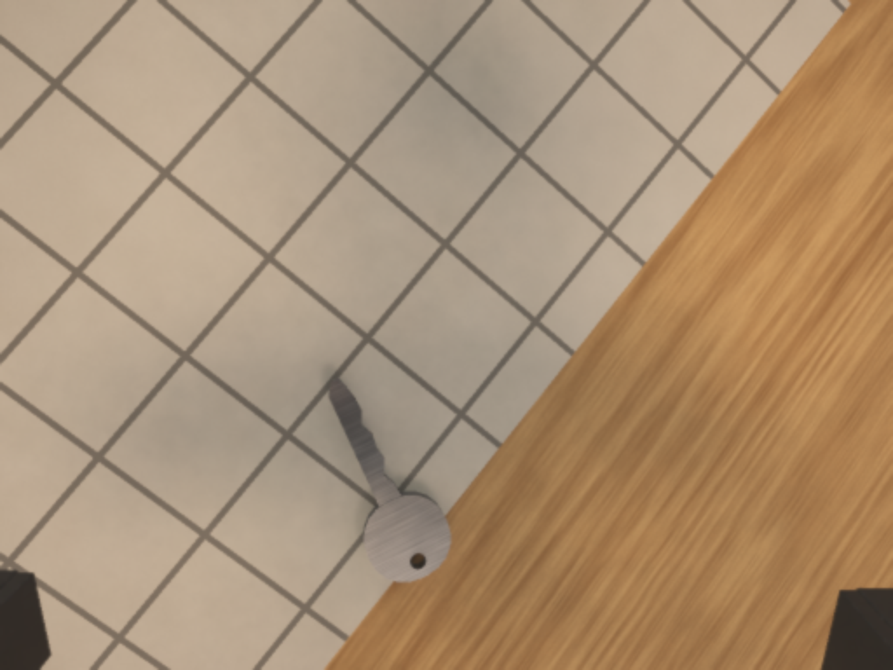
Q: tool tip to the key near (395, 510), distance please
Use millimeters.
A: 70mm.
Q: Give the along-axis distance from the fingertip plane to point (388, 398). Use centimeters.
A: 7.5cm.
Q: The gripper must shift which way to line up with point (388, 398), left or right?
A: Left.
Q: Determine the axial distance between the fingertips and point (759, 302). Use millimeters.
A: 98mm.
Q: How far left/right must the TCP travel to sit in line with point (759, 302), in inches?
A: 3.4in to the right.
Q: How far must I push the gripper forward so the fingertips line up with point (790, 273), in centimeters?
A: 10.1cm.
